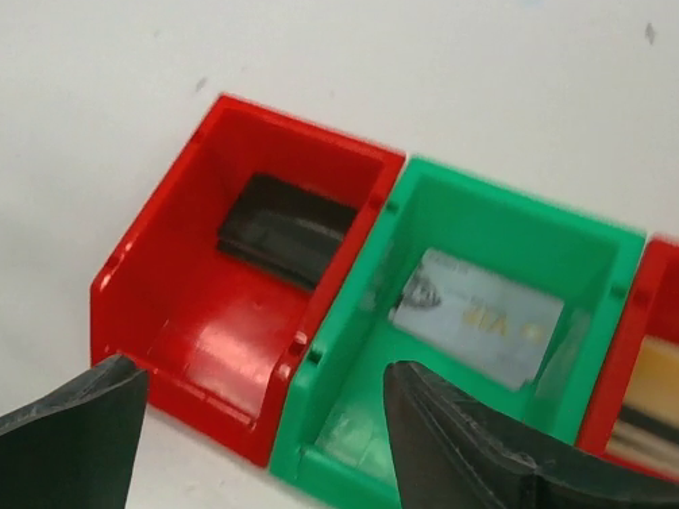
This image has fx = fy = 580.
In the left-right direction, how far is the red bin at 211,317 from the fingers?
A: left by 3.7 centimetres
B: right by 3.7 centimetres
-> A
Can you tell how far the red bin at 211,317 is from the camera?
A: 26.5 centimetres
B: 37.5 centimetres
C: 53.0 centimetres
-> B
